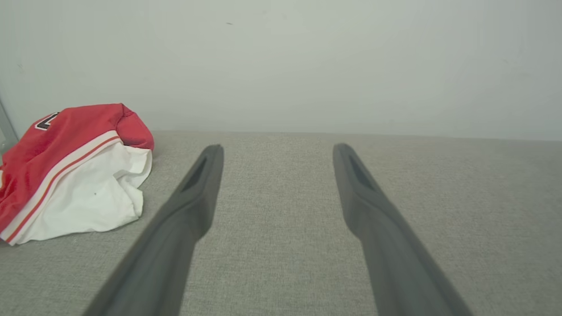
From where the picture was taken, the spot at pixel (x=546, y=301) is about 0.21 metres away.
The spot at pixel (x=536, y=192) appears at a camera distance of 0.32 metres.
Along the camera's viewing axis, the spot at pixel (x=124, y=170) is 0.33 metres out.
